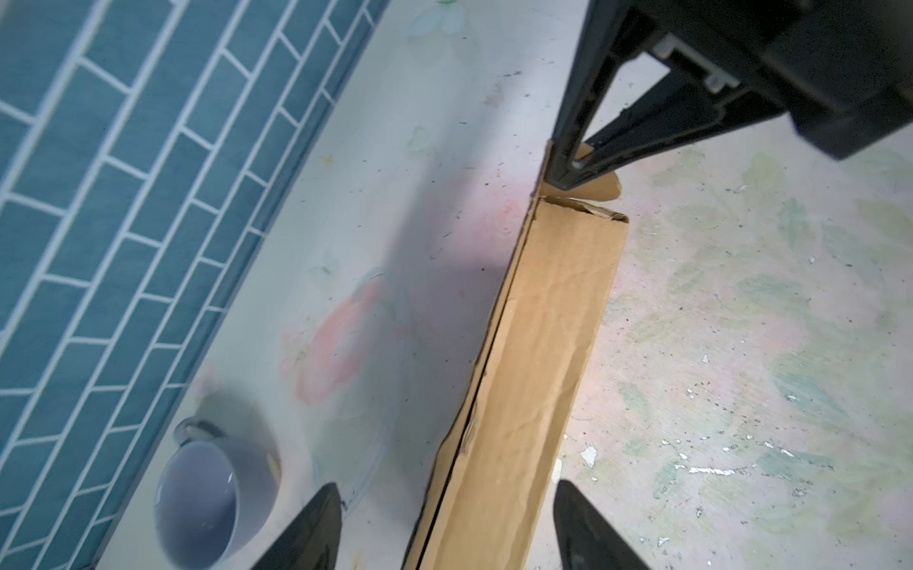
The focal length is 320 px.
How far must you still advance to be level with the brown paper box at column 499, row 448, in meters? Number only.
0.056

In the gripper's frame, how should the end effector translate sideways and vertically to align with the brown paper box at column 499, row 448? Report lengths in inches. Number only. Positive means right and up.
(+1.1, -2.0)

